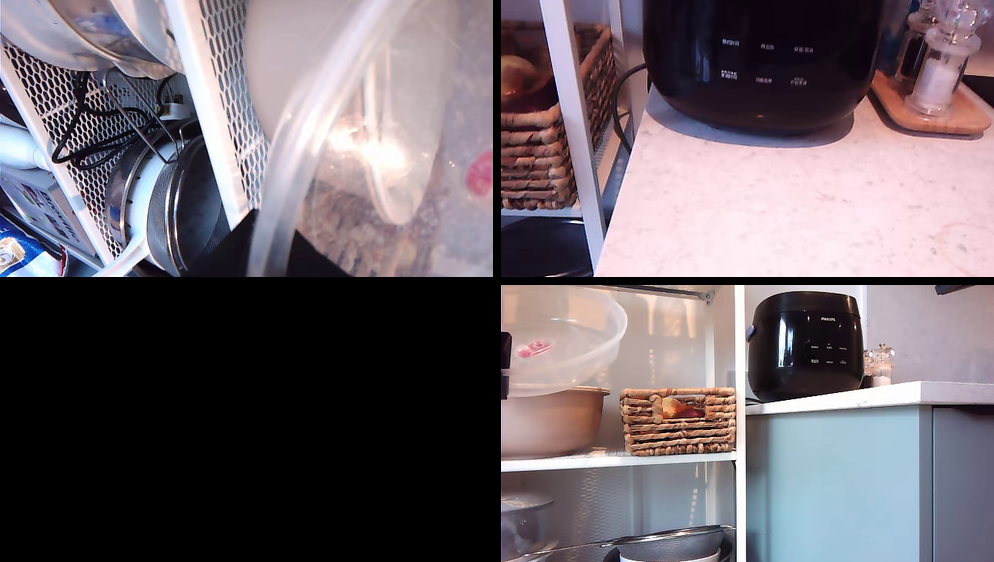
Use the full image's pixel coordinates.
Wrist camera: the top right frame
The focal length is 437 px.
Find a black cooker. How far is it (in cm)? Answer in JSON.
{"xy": [766, 41], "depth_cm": 36.6}
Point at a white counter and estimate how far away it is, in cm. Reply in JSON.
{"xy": [828, 243], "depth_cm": 33.1}
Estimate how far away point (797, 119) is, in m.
0.42
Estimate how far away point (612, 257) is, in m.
0.30
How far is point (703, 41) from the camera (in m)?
0.37
